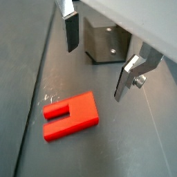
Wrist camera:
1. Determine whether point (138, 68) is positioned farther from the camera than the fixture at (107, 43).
No
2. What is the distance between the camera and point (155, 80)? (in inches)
9.9
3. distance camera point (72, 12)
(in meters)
0.149
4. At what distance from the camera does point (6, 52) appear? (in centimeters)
23.1
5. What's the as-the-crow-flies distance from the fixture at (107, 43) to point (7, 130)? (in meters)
0.277
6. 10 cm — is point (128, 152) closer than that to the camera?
No
